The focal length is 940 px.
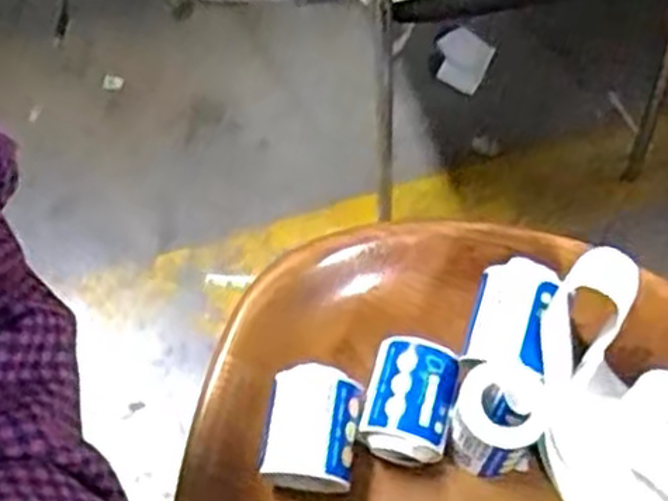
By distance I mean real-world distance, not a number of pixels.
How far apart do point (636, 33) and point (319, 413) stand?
3.044 ft

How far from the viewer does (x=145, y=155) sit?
1.52m

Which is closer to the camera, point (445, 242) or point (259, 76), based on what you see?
point (445, 242)

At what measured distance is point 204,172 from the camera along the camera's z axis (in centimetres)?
148.9

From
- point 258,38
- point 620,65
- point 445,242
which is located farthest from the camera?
point 258,38

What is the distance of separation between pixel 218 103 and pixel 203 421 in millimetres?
944

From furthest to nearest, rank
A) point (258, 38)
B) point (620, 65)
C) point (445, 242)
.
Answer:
1. point (258, 38)
2. point (620, 65)
3. point (445, 242)

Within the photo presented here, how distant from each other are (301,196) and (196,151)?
0.653ft

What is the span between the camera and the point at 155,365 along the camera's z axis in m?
1.36

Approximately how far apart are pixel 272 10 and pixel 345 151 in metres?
0.29

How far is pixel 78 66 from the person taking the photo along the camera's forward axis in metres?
1.53

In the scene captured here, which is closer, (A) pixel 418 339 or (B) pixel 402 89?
(A) pixel 418 339

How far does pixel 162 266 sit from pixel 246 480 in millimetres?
856

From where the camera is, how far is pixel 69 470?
0.38 meters

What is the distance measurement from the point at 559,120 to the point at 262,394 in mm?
957

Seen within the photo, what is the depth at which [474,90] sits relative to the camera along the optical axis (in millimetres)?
1471

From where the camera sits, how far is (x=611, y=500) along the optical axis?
2.025 ft

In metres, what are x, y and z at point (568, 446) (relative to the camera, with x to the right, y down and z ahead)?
(0.157, 0.131, 0.630)

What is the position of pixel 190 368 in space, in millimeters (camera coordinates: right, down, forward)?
(-203, 166, 1351)

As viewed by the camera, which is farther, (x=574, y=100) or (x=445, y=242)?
(x=574, y=100)

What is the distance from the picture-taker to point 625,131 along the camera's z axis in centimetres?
140.7

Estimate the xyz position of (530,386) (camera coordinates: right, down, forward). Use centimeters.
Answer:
(12.3, 8.4, 58.8)

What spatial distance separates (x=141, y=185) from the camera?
1507 millimetres
